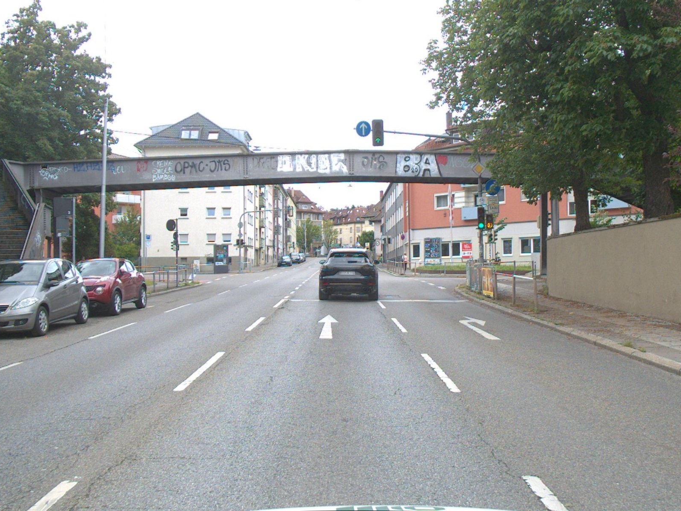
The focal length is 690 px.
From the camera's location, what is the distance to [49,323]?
14.8 metres

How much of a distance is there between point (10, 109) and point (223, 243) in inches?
1477

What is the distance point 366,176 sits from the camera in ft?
107

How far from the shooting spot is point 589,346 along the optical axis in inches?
457

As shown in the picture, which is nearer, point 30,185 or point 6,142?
point 30,185

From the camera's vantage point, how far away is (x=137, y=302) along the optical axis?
2161cm

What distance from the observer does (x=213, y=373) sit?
889 centimetres

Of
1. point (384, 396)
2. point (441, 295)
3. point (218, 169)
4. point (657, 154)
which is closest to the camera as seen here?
point (384, 396)

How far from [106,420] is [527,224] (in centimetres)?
5294

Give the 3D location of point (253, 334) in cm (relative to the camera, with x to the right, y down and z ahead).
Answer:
(-166, 144, 1309)

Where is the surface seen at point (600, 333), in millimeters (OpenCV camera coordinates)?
(4764, 1354, 12488)

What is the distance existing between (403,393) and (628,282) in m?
10.1

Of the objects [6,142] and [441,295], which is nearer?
[441,295]

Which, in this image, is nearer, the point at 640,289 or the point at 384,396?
the point at 384,396

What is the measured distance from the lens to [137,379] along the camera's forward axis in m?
8.76

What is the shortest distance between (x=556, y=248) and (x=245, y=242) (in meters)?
50.2

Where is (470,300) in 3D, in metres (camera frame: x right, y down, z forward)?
(4.30, 1.42, 22.63)

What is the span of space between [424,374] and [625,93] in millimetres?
11388

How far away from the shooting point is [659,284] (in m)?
14.3

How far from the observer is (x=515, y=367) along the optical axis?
954 centimetres

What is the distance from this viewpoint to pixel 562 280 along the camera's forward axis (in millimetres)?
20528

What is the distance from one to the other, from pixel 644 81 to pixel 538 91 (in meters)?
2.81

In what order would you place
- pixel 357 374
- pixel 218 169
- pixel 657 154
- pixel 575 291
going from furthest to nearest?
pixel 218 169, pixel 575 291, pixel 657 154, pixel 357 374
